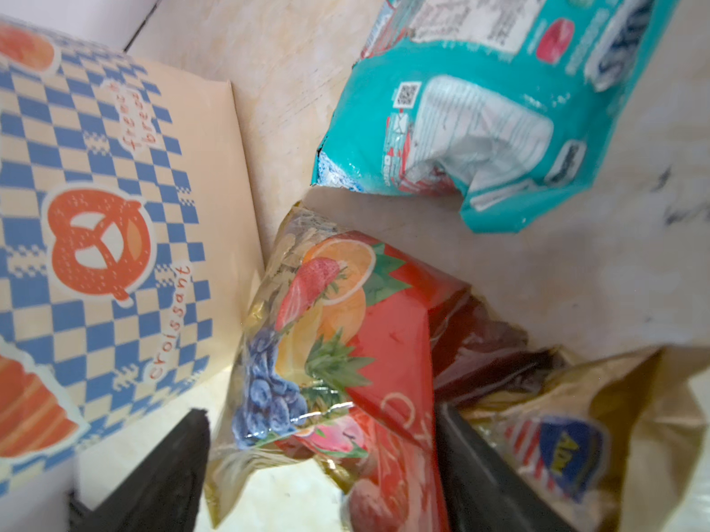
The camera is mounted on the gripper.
How deep is the red fruit-printed packet at (x=359, y=325) relative to the fingertips, in the gripper's pointing direction?
1) 1 centimetre
2) 2 centimetres
2
Does aligning the hand with the red fruit-printed packet at (x=359, y=325) involve moving right?
1) No
2) Yes
2
To center the teal packet at (x=492, y=82) on the gripper's axis, what sideways and vertical motion is required?
1) left 8 centimetres, down 9 centimetres
2) right 8 centimetres, up 9 centimetres
3) right 8 centimetres, down 9 centimetres
4) left 8 centimetres, up 9 centimetres
2
How far must I push the gripper forward so the fingertips line up with the teal packet at (x=492, y=82)?
1) 1 centimetre
2) 5 centimetres
3) 3 centimetres
4) 10 centimetres
4
